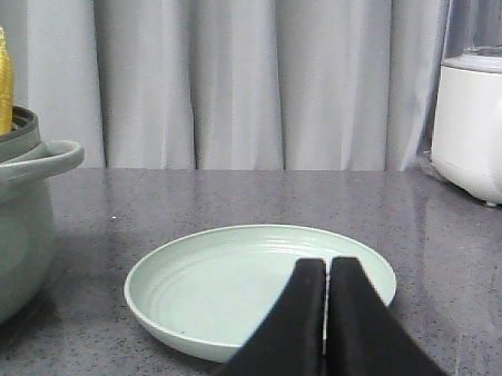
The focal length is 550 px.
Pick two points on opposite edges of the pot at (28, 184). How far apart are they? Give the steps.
Actual span ≈ 14.5 cm
Opposite edges: (28, 110), (28, 300)
Span in pixels = 300 - 110 = 190 px
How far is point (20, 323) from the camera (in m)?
0.394
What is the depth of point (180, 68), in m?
0.773
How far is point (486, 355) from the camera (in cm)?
38.1
